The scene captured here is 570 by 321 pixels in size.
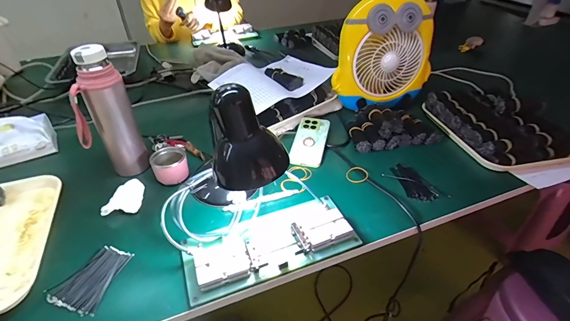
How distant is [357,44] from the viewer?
29.69 inches

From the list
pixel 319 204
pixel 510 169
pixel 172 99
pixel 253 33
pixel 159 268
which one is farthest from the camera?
pixel 253 33

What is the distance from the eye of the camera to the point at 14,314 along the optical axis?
42.9 centimetres

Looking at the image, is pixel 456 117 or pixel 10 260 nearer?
pixel 10 260

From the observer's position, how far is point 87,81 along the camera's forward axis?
1.771 feet

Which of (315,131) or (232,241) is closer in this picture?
(232,241)

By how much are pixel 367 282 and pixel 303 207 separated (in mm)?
807

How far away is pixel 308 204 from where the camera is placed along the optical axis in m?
0.566

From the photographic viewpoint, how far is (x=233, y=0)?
4.776 feet

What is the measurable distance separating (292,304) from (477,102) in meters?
0.913

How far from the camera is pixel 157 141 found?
2.390 ft

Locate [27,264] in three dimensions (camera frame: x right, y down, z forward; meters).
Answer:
(-0.407, 0.165, 0.487)

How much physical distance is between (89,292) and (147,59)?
94.5 cm

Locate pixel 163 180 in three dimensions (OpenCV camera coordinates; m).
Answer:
(-0.248, 0.042, 0.631)

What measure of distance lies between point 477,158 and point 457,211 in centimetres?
19.1

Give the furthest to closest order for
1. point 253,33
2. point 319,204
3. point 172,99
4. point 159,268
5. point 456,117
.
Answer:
point 253,33 → point 172,99 → point 456,117 → point 319,204 → point 159,268

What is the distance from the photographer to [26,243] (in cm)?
52.2

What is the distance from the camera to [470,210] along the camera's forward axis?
0.576 meters

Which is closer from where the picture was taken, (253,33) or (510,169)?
(510,169)

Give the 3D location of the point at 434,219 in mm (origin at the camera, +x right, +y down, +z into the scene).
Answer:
(264, 105, 550)

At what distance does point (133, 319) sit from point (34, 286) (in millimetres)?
171

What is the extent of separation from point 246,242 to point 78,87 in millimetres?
394

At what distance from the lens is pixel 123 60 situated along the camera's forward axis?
3.953ft
